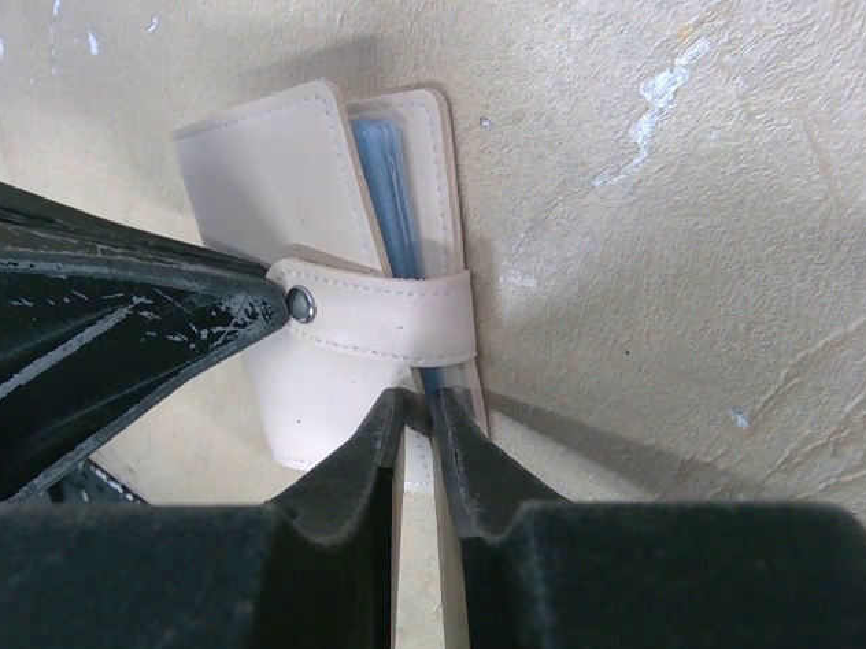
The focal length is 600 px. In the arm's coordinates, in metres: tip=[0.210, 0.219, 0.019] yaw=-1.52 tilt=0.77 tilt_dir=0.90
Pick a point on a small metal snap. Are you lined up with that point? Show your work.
Small metal snap: at (303, 308)
Going straight down, the gripper lands at: (449, 378)
Offset right in the image ~ -0.026 m
Offset up in the image ~ 0.022 m
Image right, in the arm's axes = (cos(yaw), sin(yaw)) = (cos(-1.52), sin(-1.52)) = (0.051, -0.999)
Image up, in the arm's axes = (-sin(yaw), cos(yaw)) = (0.999, 0.051)
Move = offset right * image right + offset up * image up = -0.026 * (0.051, -0.999) + 0.022 * (0.999, 0.051) = (0.021, 0.027) m
Goal = tip + move = (0.210, 0.219) + (0.021, 0.027) = (0.231, 0.246) m
Length of the move = sqrt(0.021**2 + 0.027**2) = 0.034 m
Lined up (within 0.02 m)? 0.034 >= 0.02, so no
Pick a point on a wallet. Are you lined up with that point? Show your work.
Wallet: at (318, 171)
Going straight down, the gripper lands at: (449, 378)
Offset right in the image ~ -0.022 m
Offset up in the image ~ 0.055 m
Image right, in the arm's axes = (cos(yaw), sin(yaw)) = (cos(-1.52), sin(-1.52)) = (0.051, -0.999)
Image up, in the arm's axes = (-sin(yaw), cos(yaw)) = (0.999, 0.051)
Move = offset right * image right + offset up * image up = -0.022 * (0.051, -0.999) + 0.055 * (0.999, 0.051) = (0.054, 0.025) m
Goal = tip + move = (0.210, 0.219) + (0.054, 0.025) = (0.264, 0.244) m
Length of the move = sqrt(0.054**2 + 0.025**2) = 0.060 m
Lined up (within 0.02 m)? 0.060 >= 0.02, so no
